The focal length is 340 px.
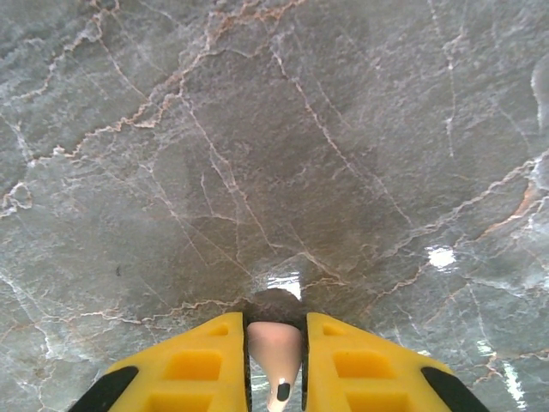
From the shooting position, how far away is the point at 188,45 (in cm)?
6.7

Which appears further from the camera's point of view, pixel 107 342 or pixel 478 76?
pixel 107 342

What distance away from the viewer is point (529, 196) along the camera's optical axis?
7.7 centimetres

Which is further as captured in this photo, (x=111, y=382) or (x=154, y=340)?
(x=154, y=340)

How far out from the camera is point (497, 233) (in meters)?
0.081

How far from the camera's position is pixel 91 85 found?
0.070 m

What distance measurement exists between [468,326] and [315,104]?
74mm

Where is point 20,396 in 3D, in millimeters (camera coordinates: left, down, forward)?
(83, 63, 108)

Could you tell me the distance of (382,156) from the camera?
7.4cm

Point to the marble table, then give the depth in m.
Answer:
(274, 129), 0.073 m

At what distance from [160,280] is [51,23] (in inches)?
2.44

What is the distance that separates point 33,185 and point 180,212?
35mm

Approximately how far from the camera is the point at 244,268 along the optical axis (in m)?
0.086

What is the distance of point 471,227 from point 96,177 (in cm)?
9.0

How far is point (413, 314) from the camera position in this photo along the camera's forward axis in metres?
0.091

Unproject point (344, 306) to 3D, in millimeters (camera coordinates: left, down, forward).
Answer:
(-18, 28, 90)

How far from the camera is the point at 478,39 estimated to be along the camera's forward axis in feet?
0.213
